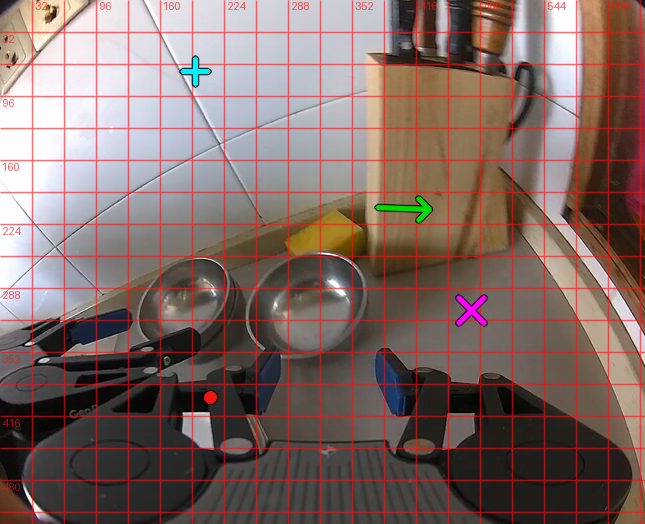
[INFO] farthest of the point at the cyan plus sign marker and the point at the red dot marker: point at the cyan plus sign marker
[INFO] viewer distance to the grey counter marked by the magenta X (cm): 27.5
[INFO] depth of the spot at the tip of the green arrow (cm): 27.0
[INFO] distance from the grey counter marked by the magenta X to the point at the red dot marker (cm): 26.6
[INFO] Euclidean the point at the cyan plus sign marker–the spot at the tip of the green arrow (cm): 26.7
